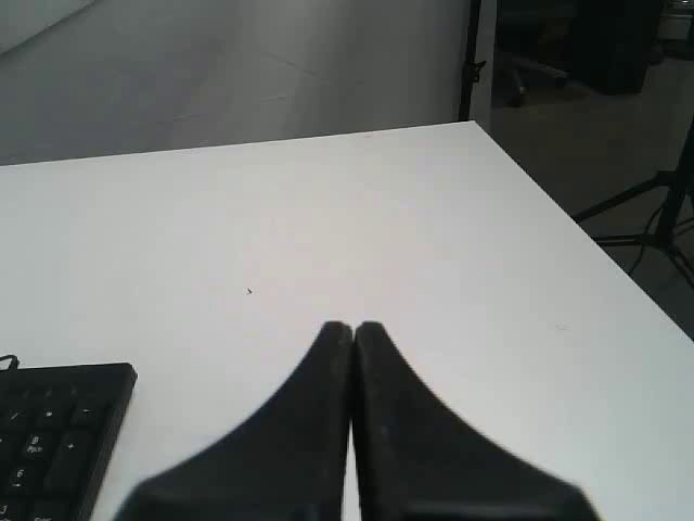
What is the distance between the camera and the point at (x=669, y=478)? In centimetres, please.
Estimated at 27.6 cm.
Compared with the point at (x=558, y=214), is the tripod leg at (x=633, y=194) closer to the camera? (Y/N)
N.
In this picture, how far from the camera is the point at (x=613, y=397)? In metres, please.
It's roughly 0.320 m from the lens.
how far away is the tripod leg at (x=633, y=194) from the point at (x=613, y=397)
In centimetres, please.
It comes to 124.6 cm.
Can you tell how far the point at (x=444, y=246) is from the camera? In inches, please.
Somewhere near 18.0 in.
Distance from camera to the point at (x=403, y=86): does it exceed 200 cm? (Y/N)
N.
